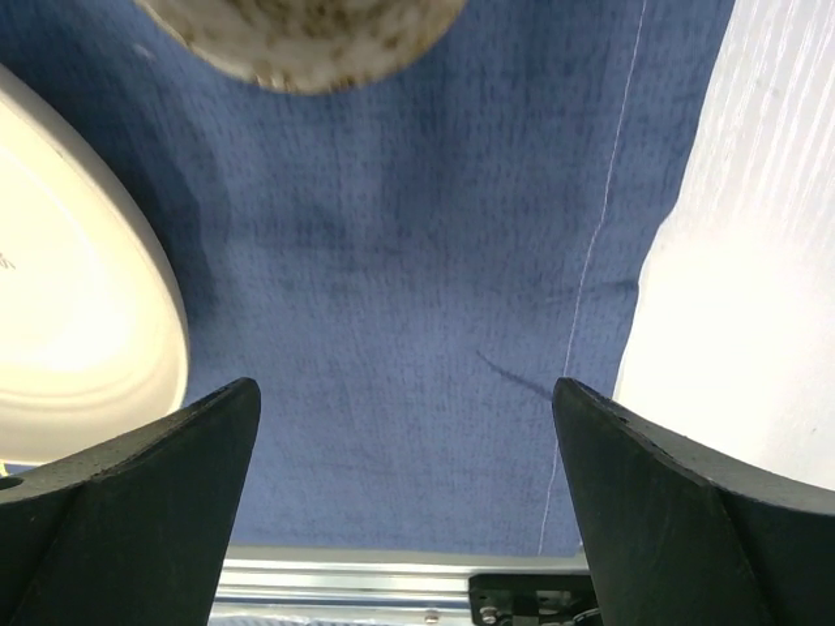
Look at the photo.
The Euclidean distance from the gripper fingertips to the plate near (94, 331) is 134 millimetres.
The fingertips would draw even with the speckled cup after a forward move of 28 millimetres.
In the photo, the speckled cup is found to the left of the gripper.
